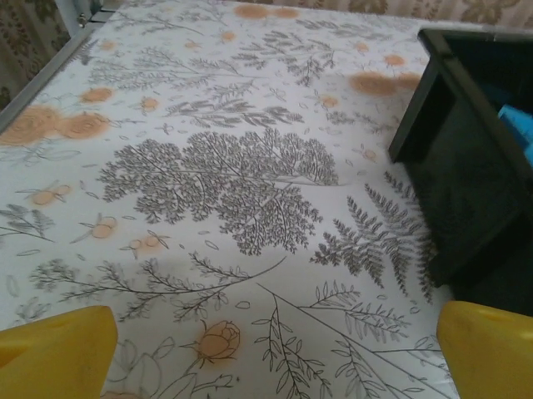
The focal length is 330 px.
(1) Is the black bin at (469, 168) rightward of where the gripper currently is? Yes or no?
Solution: yes
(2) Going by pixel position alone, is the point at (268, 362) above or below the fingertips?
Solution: The point at (268, 362) appears below the fingertips in the picture.
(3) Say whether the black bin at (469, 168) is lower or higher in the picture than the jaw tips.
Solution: The black bin at (469, 168) is higher in the picture.
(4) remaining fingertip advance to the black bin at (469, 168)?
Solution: Around 8.2 cm to go.
